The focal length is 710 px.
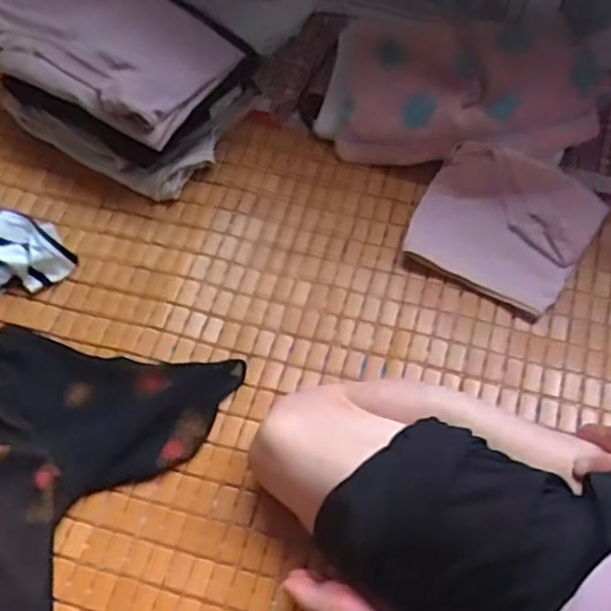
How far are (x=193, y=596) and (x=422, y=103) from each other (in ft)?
1.994

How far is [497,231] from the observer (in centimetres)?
81.6

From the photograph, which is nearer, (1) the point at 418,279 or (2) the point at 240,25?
(1) the point at 418,279

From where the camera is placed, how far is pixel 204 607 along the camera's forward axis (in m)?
0.639

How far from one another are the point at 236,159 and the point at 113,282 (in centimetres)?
22.4

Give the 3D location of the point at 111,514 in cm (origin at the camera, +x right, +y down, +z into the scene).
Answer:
(-18.5, 20.0, 68.8)

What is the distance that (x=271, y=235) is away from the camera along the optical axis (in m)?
0.840

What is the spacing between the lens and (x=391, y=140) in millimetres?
867

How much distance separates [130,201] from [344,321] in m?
0.313

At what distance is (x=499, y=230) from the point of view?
0.816 m

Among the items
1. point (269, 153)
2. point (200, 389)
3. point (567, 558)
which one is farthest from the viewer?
point (269, 153)

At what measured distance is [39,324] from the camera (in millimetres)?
804

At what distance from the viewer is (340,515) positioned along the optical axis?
1.861 ft

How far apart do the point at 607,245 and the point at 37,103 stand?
2.384 ft

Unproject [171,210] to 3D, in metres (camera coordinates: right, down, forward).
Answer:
(-0.164, -0.117, 0.874)

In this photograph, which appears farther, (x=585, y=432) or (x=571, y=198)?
(x=571, y=198)

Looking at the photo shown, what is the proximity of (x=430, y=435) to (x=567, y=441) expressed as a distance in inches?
5.42

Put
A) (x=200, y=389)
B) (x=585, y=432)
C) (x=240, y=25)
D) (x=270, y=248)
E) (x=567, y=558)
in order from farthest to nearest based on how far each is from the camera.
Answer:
(x=240, y=25)
(x=270, y=248)
(x=200, y=389)
(x=585, y=432)
(x=567, y=558)

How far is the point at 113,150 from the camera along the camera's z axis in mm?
873

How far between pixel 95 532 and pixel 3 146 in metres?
0.532

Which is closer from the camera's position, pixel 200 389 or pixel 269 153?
pixel 200 389

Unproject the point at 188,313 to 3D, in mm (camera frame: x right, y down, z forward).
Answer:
(-131, 9, 803)

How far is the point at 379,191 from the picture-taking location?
0.873m
